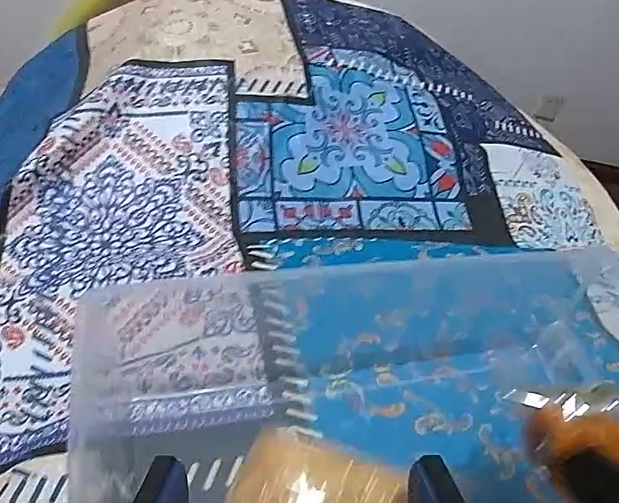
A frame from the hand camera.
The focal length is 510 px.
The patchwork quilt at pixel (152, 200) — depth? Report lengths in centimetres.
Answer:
36
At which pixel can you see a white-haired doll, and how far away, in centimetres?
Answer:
Not found
